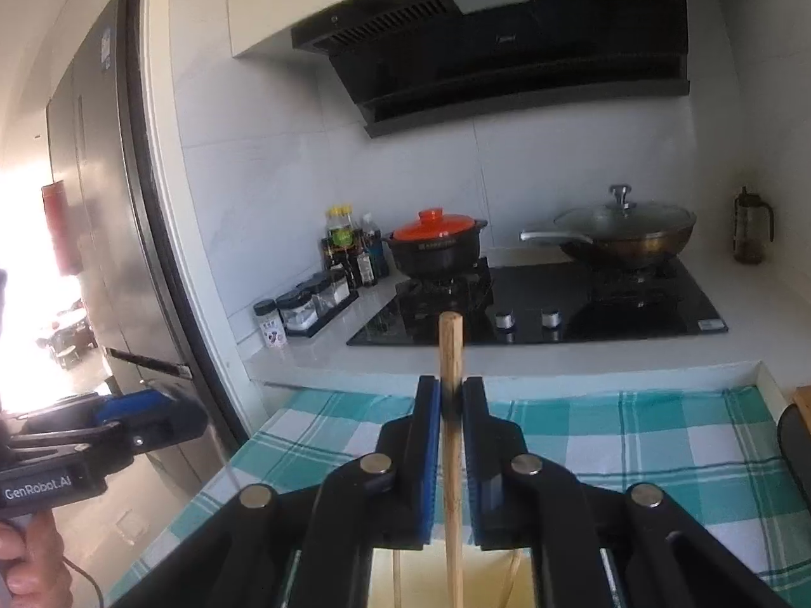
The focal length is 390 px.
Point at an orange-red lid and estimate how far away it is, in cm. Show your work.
Position in the image: (435, 223)
Edges: (398, 228), (470, 217)
Size in the image = √((470 - 398)² + (228 - 217)²) = 73 px
Real size ≈ 17.1 cm
Distance = focal length × real size / size in the image = 390 × 17.1 / 73 = 91.4 cm
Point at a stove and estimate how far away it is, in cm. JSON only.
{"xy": [657, 309], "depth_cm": 68.3}
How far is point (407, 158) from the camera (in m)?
1.126
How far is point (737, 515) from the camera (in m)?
0.295
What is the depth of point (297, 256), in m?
1.018
